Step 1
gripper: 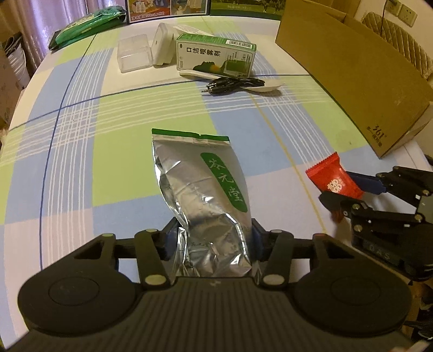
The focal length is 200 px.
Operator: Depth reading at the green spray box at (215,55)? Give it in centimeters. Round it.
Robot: Approx. 25 cm
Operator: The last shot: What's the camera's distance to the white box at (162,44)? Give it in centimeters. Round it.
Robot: Approx. 25 cm
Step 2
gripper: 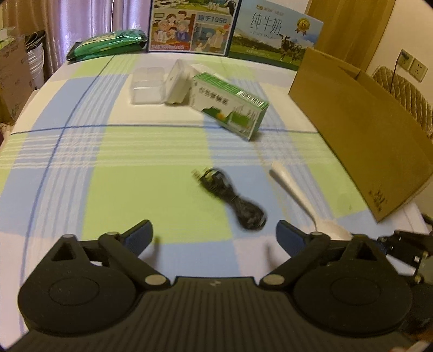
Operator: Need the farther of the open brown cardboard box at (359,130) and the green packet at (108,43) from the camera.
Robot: The green packet
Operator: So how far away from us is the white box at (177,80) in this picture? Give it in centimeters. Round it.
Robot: Approx. 27 cm
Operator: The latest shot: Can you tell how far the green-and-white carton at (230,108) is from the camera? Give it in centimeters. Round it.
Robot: Approx. 27 cm
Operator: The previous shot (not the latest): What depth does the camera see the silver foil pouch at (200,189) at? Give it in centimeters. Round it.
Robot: Approx. 13 cm
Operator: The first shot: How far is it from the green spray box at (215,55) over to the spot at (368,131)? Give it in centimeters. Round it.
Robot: Approx. 26 cm
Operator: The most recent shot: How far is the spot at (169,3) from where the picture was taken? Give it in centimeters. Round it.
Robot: Approx. 35 cm
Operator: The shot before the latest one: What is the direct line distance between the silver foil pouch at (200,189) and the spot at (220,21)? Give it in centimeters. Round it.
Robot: Approx. 50 cm
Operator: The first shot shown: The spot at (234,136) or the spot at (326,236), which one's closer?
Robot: The spot at (326,236)
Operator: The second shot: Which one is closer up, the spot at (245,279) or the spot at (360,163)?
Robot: The spot at (245,279)
